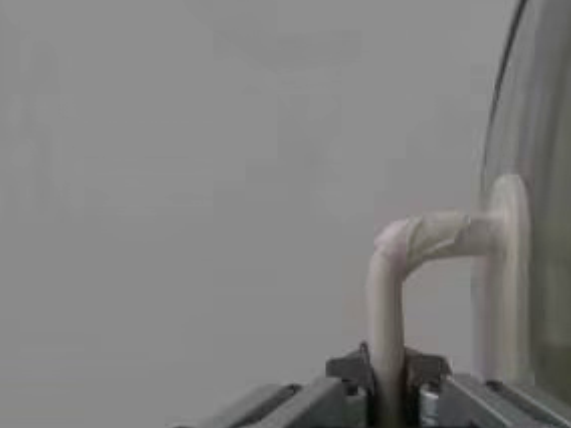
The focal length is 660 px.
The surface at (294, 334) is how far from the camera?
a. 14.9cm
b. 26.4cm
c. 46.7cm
c.
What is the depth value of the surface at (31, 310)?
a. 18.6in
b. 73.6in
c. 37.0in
a.
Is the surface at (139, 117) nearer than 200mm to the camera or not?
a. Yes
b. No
b.
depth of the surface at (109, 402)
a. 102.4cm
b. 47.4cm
b.
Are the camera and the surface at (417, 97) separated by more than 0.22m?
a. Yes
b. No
a.
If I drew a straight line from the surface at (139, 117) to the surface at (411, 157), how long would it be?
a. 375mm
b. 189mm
b.
